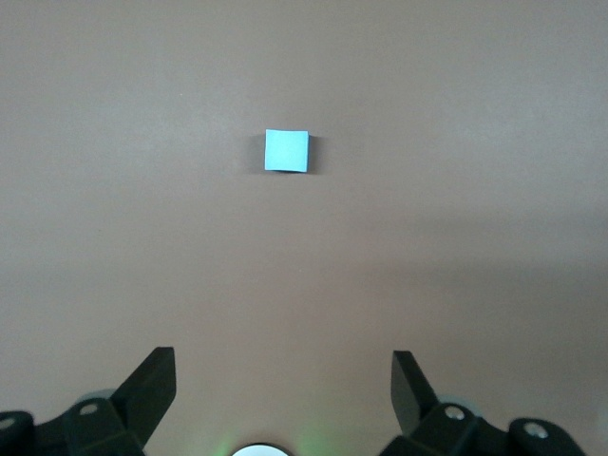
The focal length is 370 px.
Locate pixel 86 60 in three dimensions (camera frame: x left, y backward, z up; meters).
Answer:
(0.353, -0.586, 0.276)

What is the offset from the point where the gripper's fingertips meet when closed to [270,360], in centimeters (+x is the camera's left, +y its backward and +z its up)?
(5.6, -49.8, -16.9)

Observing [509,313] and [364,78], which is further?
[509,313]

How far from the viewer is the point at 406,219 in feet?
2.022

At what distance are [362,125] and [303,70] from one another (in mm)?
128

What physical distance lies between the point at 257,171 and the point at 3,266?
0.485 meters

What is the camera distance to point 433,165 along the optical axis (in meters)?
0.601

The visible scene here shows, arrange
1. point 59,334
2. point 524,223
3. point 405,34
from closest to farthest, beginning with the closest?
point 405,34, point 524,223, point 59,334

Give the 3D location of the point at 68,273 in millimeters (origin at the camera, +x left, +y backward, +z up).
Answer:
(421, -645, -72)

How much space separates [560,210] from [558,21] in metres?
0.294

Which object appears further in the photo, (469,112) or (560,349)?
(560,349)

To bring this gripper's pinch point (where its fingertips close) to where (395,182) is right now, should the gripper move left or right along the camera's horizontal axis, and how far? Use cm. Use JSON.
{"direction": "right", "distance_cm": 15.6}

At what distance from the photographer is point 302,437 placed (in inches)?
27.03

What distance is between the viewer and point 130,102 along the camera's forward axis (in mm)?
595

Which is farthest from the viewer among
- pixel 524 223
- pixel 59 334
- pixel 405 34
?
pixel 59 334

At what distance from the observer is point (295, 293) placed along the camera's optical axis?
2.103 ft

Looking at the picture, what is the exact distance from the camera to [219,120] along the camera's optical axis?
1.959 feet

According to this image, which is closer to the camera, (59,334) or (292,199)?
(292,199)

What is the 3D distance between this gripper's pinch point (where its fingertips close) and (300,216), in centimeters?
46.4

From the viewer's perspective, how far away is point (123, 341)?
26.12 inches

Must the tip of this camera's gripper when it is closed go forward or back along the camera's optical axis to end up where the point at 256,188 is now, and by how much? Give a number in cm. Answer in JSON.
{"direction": "forward", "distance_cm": 44.9}

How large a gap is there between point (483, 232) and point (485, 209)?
0.126 ft

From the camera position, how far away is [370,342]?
2.141 feet

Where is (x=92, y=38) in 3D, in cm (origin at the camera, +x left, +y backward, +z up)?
(34.1, -58.0, 30.8)

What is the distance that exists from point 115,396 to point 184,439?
0.689m

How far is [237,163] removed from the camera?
60.8 centimetres

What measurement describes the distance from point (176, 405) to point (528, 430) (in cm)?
71.2
